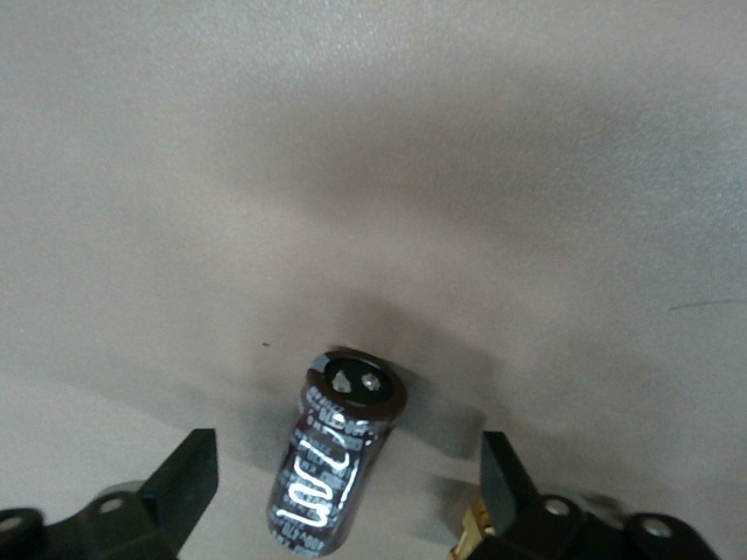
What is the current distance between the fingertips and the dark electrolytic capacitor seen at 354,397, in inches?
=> 2.0 in from the fingertips.
